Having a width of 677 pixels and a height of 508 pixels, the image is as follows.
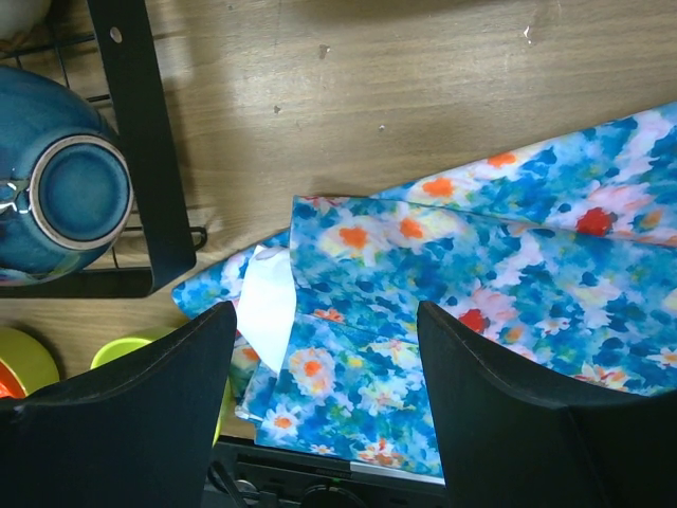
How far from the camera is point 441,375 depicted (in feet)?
0.361

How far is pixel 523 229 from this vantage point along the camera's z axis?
0.252 metres

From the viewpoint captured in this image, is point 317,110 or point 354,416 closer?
point 317,110

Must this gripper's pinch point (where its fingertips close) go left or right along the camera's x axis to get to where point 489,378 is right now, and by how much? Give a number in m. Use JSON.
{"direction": "right", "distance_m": 0.034}

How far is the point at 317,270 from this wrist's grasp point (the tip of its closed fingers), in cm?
12.2

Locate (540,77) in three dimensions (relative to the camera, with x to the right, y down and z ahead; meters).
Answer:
(0.113, -0.101, 0.233)

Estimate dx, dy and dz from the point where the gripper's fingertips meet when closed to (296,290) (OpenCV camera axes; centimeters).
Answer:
(-2.5, 0.4, 14.5)

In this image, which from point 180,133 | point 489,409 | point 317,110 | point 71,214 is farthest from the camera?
point 180,133

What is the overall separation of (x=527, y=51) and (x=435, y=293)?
14.9 centimetres

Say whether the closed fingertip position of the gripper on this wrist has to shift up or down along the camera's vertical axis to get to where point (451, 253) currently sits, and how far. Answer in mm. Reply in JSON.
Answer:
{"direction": "up", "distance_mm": 21}

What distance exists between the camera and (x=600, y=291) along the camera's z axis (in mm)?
245

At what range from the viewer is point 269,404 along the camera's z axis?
1.029 ft

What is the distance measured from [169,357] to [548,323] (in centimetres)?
24.5

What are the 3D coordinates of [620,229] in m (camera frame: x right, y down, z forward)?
(0.167, -0.016, 0.246)

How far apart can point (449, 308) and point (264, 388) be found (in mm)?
158

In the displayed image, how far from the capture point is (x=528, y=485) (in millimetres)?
64

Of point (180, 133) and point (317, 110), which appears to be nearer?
point (317, 110)

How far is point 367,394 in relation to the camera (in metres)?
0.307

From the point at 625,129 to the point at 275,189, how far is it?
8.33 inches

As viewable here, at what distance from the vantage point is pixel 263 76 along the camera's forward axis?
0.888 feet

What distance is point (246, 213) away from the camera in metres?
0.305

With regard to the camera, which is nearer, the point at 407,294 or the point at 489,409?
the point at 489,409

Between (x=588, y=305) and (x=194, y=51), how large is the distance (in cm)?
30.4

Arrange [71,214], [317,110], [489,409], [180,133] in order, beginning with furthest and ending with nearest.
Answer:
[180,133]
[317,110]
[71,214]
[489,409]

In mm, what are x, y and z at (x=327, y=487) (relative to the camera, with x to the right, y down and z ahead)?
(-12, 200, 358)

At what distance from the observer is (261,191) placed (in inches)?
11.69

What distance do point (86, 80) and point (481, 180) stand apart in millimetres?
285
